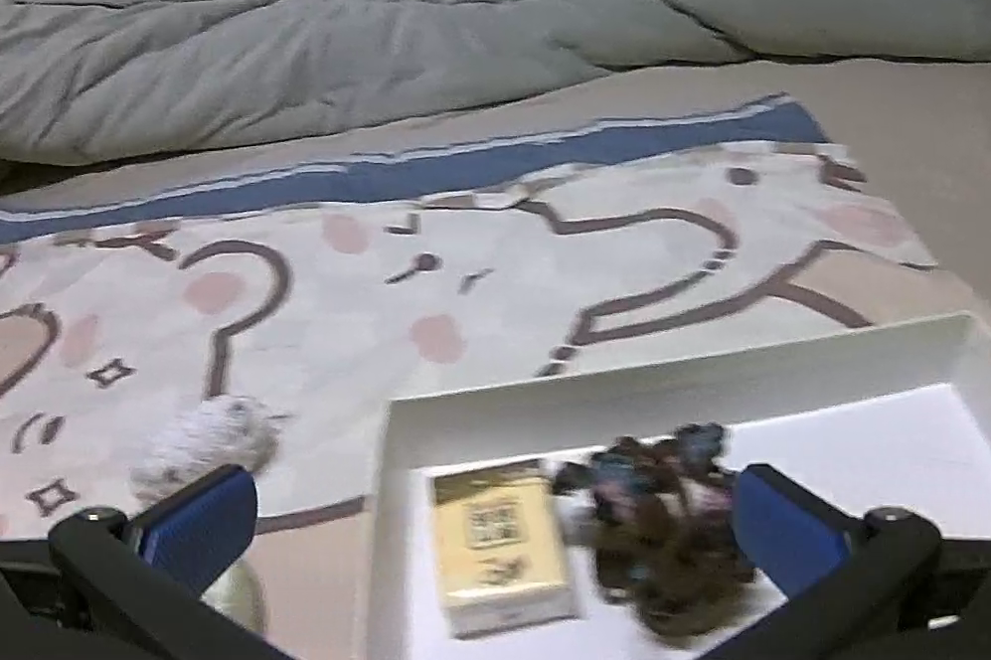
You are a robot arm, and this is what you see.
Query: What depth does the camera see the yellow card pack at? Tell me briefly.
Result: That's 30.2 centimetres.
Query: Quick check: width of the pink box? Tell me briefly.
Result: I can't spot any pink box.
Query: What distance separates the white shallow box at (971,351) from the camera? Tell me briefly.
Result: 34.1 centimetres, roughly.
